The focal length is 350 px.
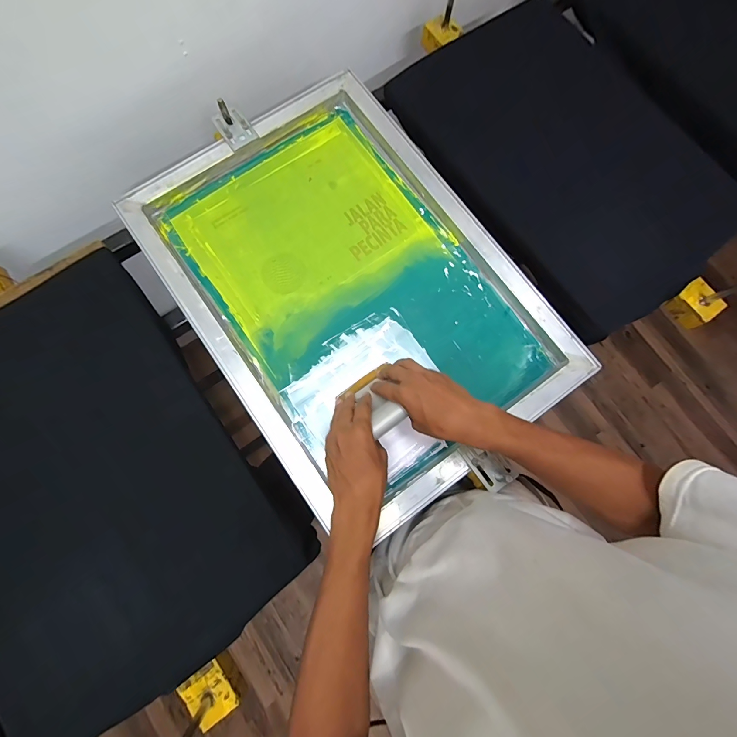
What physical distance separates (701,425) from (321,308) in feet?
5.700

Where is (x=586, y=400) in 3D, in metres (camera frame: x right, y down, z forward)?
(0.893, 0.129, 1.430)

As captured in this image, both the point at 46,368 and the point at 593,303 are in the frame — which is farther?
the point at 593,303

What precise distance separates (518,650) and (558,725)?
0.158 feet

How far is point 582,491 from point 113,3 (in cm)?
125.5

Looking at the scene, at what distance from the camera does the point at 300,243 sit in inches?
22.74

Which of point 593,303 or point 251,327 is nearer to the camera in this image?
point 251,327

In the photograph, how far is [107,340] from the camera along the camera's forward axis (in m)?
0.544

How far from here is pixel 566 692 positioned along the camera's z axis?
0.623ft

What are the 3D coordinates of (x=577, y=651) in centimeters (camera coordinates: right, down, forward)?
(12.3, 16.7, 20.6)

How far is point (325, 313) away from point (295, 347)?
7.2cm

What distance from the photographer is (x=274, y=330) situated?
0.556 meters

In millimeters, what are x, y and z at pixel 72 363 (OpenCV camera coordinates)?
(-433, -7, 512)

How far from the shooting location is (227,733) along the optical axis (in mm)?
1185

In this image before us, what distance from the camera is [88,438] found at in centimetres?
51.0

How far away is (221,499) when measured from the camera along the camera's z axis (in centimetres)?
58.8

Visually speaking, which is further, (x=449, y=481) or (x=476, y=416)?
(x=449, y=481)

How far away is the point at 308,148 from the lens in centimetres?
61.7

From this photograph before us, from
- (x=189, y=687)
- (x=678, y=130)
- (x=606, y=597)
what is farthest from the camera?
(x=678, y=130)

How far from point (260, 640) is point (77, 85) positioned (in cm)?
165.1

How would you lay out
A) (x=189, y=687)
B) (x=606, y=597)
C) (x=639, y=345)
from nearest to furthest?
1. (x=606, y=597)
2. (x=189, y=687)
3. (x=639, y=345)

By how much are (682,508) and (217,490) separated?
60.7 centimetres

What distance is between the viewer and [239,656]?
1169 millimetres
